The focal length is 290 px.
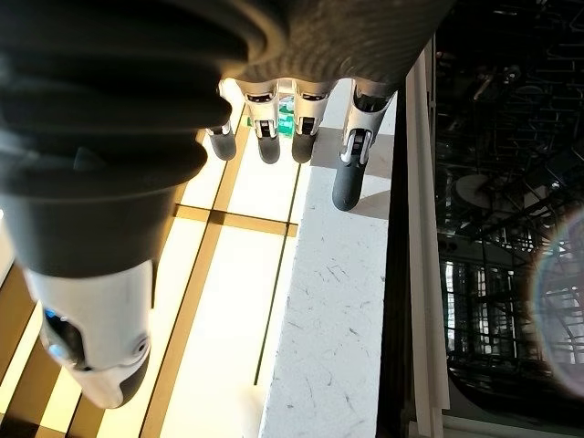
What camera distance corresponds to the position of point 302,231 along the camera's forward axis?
0.136m

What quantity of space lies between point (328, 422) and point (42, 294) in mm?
100

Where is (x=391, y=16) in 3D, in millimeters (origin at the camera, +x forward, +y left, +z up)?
(63, -24, 47)

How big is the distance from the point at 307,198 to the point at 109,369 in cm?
10.4

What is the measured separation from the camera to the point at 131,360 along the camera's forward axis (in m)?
0.082

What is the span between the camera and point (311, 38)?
0.220 ft

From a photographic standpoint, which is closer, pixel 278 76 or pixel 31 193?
pixel 31 193

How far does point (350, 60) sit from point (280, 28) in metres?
0.022

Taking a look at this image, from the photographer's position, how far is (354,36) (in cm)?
6.6

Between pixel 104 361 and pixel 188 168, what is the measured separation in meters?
0.056

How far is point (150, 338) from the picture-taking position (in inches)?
3.39

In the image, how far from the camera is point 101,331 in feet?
0.237

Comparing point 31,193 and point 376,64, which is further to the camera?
point 376,64

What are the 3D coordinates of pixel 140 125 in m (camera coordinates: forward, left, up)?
(0.054, 0.026, 0.020)

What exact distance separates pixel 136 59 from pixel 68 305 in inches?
2.13

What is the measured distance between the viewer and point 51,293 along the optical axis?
6.4 centimetres

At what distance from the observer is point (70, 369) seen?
74 millimetres

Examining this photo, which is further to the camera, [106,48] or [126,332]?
[126,332]

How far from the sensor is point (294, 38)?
66 millimetres

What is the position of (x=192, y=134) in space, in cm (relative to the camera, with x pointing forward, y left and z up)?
(6.4, 1.9, 2.2)

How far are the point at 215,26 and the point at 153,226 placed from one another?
1.66 inches
